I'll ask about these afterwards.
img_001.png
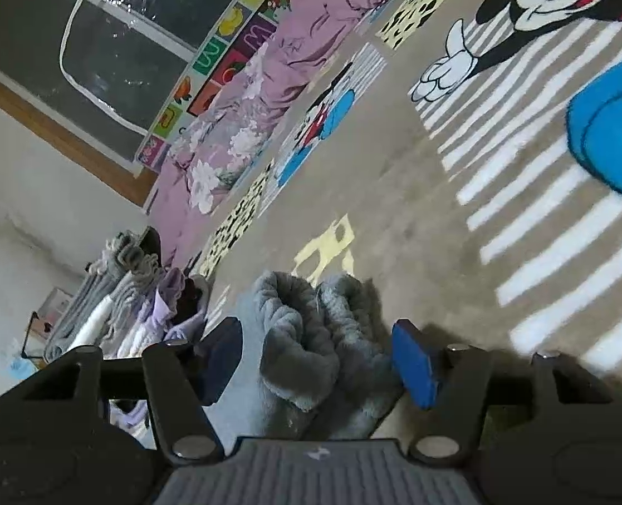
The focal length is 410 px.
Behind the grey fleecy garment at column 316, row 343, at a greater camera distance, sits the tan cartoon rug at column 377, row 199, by 10.9 cm.
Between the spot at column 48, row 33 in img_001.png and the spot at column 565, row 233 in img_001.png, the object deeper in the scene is the spot at column 48, row 33 in img_001.png.
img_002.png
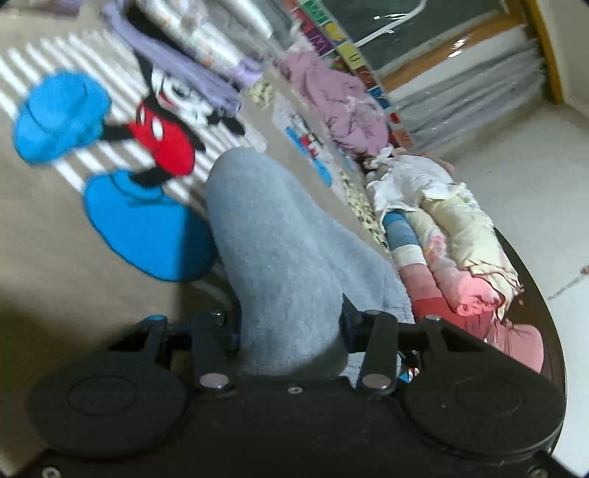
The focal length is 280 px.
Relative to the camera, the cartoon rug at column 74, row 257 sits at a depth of 11.5 cm.
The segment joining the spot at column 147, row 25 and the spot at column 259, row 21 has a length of 15.6 cm.
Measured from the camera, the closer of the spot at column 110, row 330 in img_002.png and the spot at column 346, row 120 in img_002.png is the spot at column 110, row 330 in img_002.png.
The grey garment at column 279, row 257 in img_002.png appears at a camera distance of 12.6 cm.
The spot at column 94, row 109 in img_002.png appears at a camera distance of 16.2 cm.
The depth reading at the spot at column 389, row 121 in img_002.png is 160.0 cm.
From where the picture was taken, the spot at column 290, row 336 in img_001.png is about 15.5 cm away.
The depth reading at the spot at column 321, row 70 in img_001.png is 108.4 cm.
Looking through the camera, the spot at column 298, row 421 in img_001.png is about 14.7 cm away.
